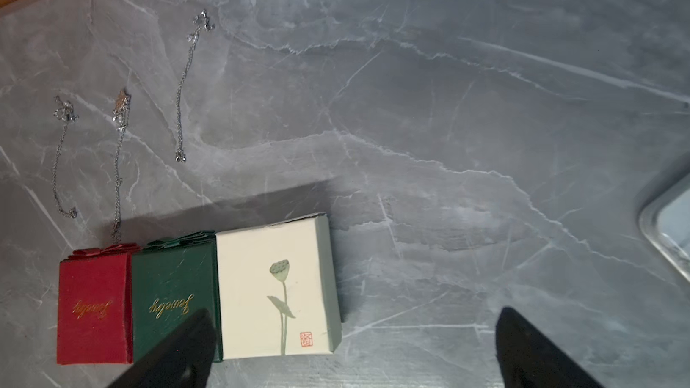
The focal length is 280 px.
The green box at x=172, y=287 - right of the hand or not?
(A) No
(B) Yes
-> (A)
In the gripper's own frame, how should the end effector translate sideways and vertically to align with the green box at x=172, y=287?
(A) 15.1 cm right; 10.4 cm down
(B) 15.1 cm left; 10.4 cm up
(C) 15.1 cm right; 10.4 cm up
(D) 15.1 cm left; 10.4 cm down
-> (D)
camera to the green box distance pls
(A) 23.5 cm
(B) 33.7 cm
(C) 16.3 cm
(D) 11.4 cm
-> (A)
